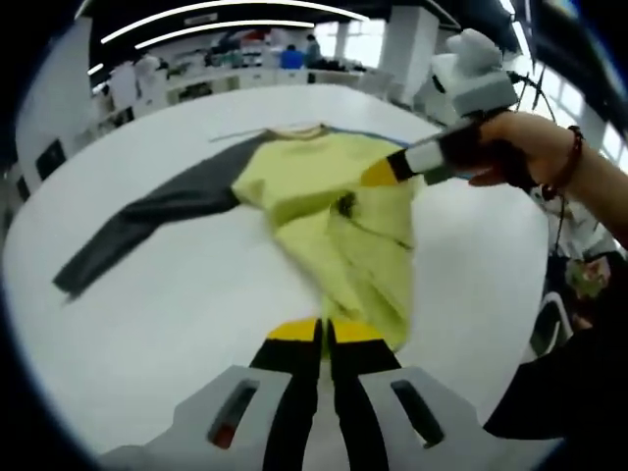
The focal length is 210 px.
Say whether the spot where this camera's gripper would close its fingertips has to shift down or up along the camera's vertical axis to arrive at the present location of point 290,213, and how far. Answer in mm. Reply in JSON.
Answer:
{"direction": "up", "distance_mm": 68}

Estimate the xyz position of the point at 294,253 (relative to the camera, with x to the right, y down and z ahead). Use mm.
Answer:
(-24, 20, 181)

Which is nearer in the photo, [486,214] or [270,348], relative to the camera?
[270,348]

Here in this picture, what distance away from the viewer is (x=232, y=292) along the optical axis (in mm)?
156

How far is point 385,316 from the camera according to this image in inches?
5.61

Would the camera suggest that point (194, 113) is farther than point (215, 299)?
Yes

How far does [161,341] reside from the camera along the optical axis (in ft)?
0.370

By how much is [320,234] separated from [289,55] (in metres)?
2.635

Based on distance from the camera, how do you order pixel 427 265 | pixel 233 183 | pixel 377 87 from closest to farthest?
pixel 427 265
pixel 233 183
pixel 377 87

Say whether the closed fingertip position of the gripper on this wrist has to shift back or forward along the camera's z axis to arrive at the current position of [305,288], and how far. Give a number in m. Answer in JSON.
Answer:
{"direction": "forward", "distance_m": 0.042}

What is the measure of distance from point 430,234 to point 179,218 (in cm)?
29.9

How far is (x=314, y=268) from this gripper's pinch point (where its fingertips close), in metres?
0.048

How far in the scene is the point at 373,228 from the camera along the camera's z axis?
0.692 ft

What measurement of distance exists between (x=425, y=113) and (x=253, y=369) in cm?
412.5

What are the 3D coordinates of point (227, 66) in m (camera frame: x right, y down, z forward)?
(-2.329, -4.035, 3.543)

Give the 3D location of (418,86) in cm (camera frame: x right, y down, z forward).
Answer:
(189.5, -281.3, 305.5)

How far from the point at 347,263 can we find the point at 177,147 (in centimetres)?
40.7

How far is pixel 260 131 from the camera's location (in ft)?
1.249

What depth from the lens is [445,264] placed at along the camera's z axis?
197 mm

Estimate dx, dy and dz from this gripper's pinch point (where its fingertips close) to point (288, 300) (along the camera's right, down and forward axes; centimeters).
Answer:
(-2.4, 0.6, 3.4)

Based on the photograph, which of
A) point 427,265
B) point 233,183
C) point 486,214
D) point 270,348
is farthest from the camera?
point 486,214

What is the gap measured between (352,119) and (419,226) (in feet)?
1.277

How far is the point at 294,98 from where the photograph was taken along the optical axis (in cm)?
61.8

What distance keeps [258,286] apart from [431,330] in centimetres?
15.3

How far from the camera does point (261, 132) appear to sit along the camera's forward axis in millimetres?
377

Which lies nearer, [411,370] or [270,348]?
[411,370]

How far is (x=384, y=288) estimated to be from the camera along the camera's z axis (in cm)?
15.6
